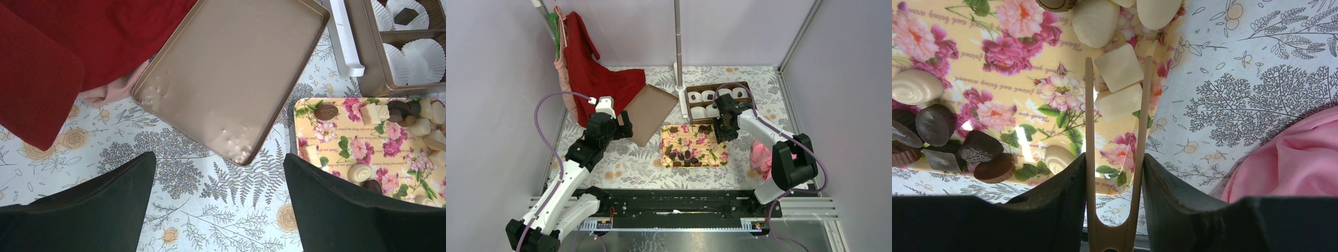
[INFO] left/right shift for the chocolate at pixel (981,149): Left by 120 millimetres.
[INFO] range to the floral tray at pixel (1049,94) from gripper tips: 78 millimetres.
